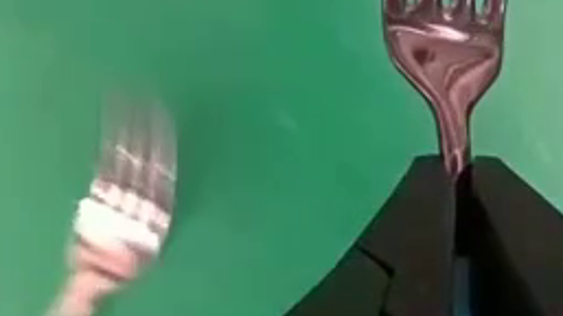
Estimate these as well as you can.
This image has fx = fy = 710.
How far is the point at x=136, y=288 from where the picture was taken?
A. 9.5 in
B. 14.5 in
A
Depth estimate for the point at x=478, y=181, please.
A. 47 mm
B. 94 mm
B
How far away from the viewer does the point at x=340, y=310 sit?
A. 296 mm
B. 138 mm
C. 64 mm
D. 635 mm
C
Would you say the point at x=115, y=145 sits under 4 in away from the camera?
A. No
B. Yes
A
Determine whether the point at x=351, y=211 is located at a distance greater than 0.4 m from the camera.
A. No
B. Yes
A
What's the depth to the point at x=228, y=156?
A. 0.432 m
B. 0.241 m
B
